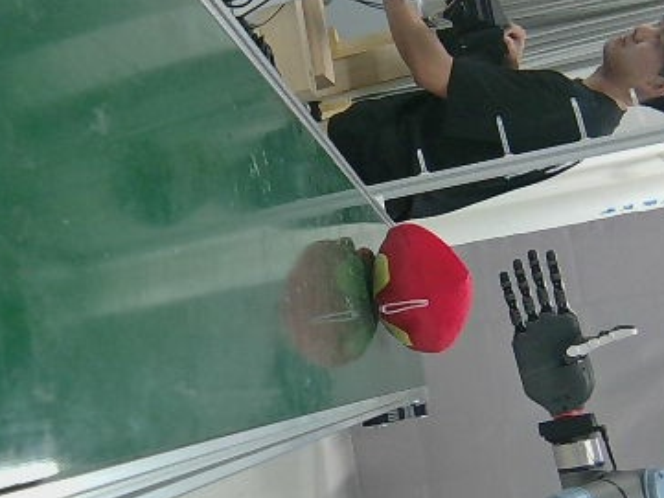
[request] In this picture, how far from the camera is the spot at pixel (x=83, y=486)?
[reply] 253 mm
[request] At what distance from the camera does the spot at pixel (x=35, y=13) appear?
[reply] 278 mm
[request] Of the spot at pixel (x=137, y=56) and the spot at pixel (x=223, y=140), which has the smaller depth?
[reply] the spot at pixel (x=137, y=56)
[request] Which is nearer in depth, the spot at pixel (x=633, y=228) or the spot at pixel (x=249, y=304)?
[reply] the spot at pixel (x=249, y=304)
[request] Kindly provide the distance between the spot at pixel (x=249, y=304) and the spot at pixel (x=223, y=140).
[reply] 93 mm
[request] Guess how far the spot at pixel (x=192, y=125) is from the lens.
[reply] 425 mm
